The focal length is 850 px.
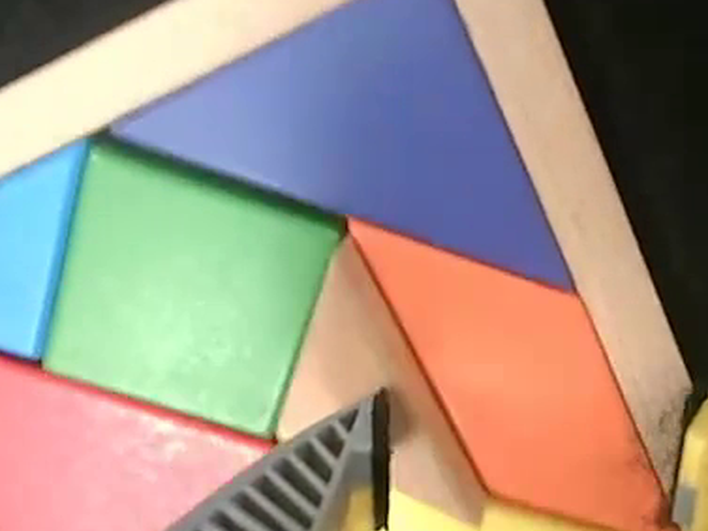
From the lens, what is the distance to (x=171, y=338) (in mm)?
130

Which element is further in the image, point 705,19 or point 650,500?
point 650,500

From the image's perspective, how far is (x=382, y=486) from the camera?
0.115 m

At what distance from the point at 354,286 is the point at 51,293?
0.145ft

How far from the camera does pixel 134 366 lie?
0.132m

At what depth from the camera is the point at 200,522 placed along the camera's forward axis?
99 mm

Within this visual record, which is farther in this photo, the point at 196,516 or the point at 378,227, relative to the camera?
the point at 378,227

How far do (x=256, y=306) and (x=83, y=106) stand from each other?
3.6 centimetres

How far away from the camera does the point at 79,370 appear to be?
0.437 ft

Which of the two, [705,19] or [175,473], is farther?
[175,473]

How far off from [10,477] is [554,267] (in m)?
0.094

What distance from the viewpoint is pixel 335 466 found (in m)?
0.109

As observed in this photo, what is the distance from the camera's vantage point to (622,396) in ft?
0.422

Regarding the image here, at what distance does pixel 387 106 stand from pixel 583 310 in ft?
0.136

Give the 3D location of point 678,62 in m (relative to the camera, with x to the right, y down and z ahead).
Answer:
(0.044, -0.028, 0.114)

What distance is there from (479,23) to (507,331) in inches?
1.75

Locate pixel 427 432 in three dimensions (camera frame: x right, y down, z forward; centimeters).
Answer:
(1.1, 2.6, 13.3)

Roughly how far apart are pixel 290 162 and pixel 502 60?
32 millimetres

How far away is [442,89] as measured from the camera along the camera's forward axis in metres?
0.115

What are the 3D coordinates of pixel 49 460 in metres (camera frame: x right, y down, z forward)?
(-0.049, 0.031, 0.141)

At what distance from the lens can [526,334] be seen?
126mm
